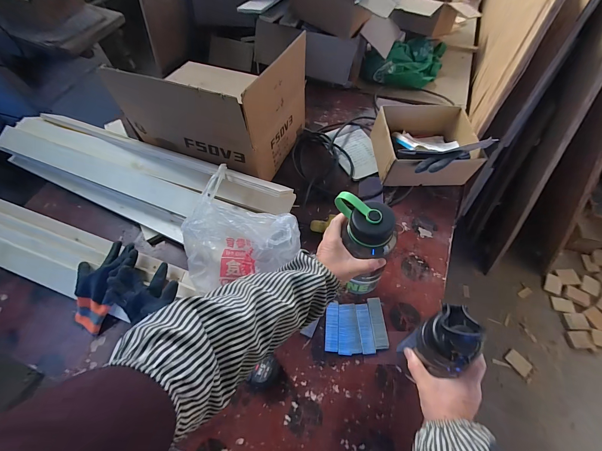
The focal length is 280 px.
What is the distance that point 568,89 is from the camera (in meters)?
0.779

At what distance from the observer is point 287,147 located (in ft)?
2.652

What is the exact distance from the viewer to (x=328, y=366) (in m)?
0.583

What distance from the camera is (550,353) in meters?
1.111

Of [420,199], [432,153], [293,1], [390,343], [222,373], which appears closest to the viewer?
[222,373]

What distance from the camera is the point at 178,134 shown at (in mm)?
724

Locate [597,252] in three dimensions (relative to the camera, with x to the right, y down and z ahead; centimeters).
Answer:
(141.7, 13.0, 133.6)

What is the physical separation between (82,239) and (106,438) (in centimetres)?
63.7

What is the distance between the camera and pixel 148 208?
731 mm

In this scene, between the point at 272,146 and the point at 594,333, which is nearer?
the point at 272,146

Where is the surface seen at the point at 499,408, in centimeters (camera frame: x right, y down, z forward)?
(72.7, 67.3, 102.8)

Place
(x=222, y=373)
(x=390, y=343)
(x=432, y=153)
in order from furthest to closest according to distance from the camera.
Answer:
1. (x=432, y=153)
2. (x=390, y=343)
3. (x=222, y=373)

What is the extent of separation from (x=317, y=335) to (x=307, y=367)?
0.065m

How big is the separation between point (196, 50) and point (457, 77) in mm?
1113

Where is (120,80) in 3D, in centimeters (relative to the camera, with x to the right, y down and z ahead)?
(-42.5, -34.0, 65.8)

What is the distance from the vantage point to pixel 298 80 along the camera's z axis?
0.746 meters

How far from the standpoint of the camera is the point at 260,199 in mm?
714

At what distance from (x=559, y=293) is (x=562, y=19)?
1076 mm

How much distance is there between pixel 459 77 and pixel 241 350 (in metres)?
1.349

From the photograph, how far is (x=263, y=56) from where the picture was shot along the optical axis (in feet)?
3.527

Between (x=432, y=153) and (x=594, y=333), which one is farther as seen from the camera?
(x=594, y=333)

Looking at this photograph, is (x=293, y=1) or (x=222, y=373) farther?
(x=293, y=1)

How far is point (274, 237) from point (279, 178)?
0.304 meters
